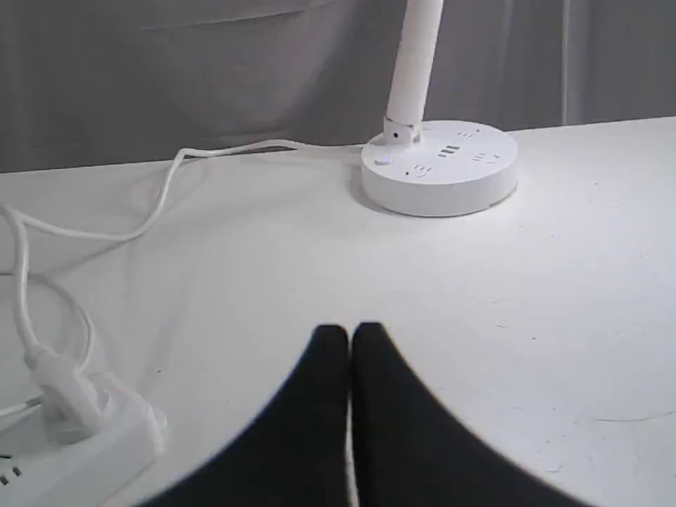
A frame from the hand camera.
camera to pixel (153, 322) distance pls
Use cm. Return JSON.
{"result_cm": 45.9}
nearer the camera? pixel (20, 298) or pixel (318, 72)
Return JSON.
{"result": "pixel (20, 298)"}
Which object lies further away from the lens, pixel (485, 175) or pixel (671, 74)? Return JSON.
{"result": "pixel (671, 74)"}
